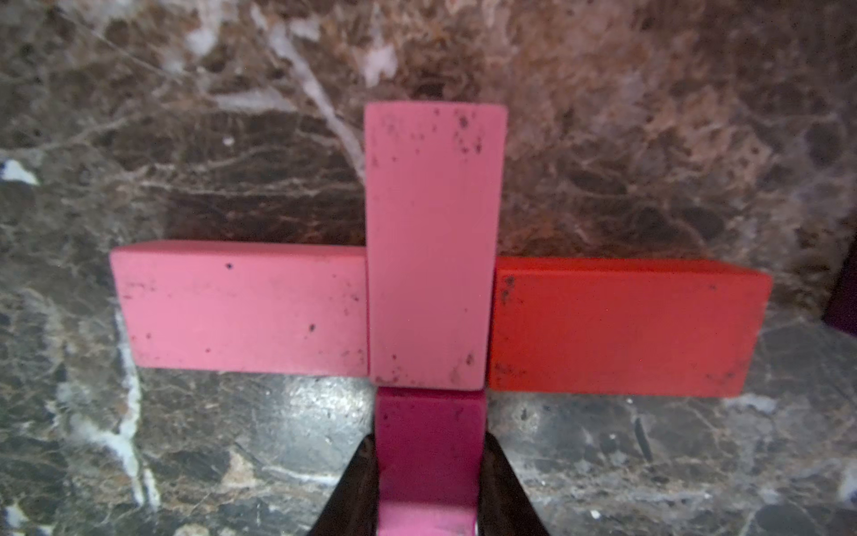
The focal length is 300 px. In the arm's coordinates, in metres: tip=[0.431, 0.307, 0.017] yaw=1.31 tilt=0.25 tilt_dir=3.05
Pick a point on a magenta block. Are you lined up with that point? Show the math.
Magenta block: pixel (428, 417)
Where the gripper would land: (426, 447)
Offset right in the image ≈ 0.001 m
Offset up in the image ≈ 0.020 m
Image right, in the arm's axes = (cos(yaw), sin(yaw)) = (cos(1.31), sin(1.31)) = (0.258, 0.966)
Image up, in the arm's axes = (-sin(yaw), cos(yaw)) = (-0.966, 0.258)
Move = offset right × image right + offset up × image up = 0.001 × (0.258, 0.966) + 0.020 × (-0.966, 0.258) = (-0.019, 0.006) m
Target = tip + move = (0.431, 0.307) + (-0.019, 0.006) = (0.412, 0.313) m
Length of the move = √((-0.019)² + 0.006²) = 0.01992 m
Lined up (within 0.02 m)? 0.01992 < 0.02, so yes
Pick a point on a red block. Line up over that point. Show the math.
Red block: pixel (621, 324)
Where the gripper would land: (426, 447)
Offset right in the image ≈ 0.046 m
Offset up in the image ≈ 0.044 m
Image right, in the arm's axes = (cos(yaw), sin(yaw)) = (cos(1.31), sin(1.31)) = (0.258, 0.966)
Image up, in the arm's axes = (-sin(yaw), cos(yaw)) = (-0.966, 0.258)
Move = offset right × image right + offset up × image up = 0.046 × (0.258, 0.966) + 0.044 × (-0.966, 0.258) = (-0.031, 0.056) m
Target = tip + move = (0.431, 0.307) + (-0.031, 0.056) = (0.400, 0.363) m
Length of the move = √((-0.031)² + 0.056²) = 0.064 m
Lined up before the move (within 0.02 m)? 0.064 ≥ 0.02, so no
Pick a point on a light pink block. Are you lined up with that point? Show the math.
Light pink block: pixel (434, 245)
Where the gripper would land: (426, 447)
Offset right in the image ≈ 0.002 m
Offset up in the image ≈ 0.062 m
Image right, in the arm's axes = (cos(yaw), sin(yaw)) = (cos(1.31), sin(1.31)) = (0.258, 0.966)
Image up, in the arm's axes = (-sin(yaw), cos(yaw)) = (-0.966, 0.258)
Move = offset right × image right + offset up × image up = 0.002 × (0.258, 0.966) + 0.062 × (-0.966, 0.258) = (-0.059, 0.018) m
Target = tip + move = (0.431, 0.307) + (-0.059, 0.018) = (0.372, 0.325) m
Length of the move = √((-0.059)² + 0.018²) = 0.062 m
Lined up (within 0.02 m)? 0.062 ≥ 0.02, so no
